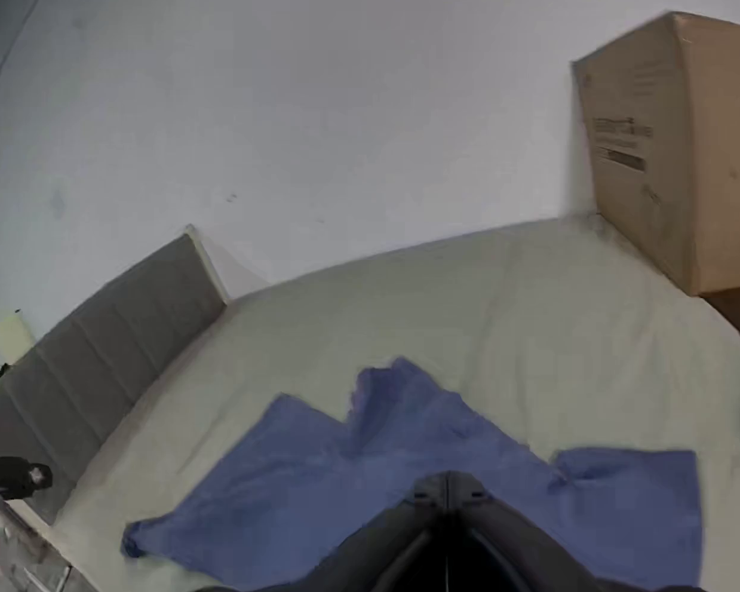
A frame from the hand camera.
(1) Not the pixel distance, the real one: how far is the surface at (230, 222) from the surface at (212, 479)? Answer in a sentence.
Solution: The vector from the surface at (230, 222) to the surface at (212, 479) has a length of 1.06 m.
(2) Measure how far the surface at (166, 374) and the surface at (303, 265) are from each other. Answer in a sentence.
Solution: A straight line from the surface at (166, 374) to the surface at (303, 265) would be 0.64 m long.
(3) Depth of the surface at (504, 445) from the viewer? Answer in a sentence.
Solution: The camera depth at the surface at (504, 445) is 0.34 m.
